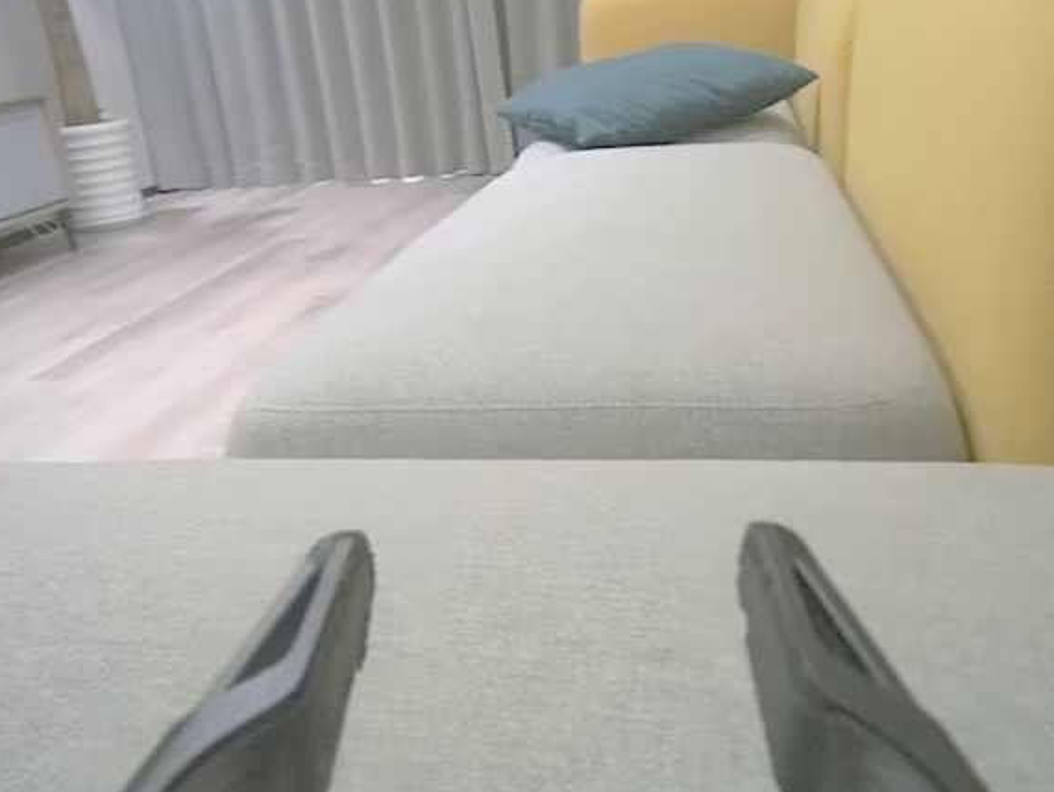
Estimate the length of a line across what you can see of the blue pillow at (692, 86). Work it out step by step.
Physical span ≈ 52.5 cm
Edges: (520, 127), (794, 63)
Apparent span = √((794 − 520)² + (127 − 63)²) = 281 px
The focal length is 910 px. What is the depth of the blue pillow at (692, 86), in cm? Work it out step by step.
Depth = focal length × physical span / apparent span = 910 × 52.5 / 281 = 170.0 cm
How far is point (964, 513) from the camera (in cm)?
38.7
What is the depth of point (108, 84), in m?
3.692
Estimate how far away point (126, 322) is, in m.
2.199
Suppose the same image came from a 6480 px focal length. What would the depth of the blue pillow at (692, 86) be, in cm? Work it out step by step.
Depth = focal length × physical span / apparent span = 6480 × 52.5 / 281 = 1210.7 cm
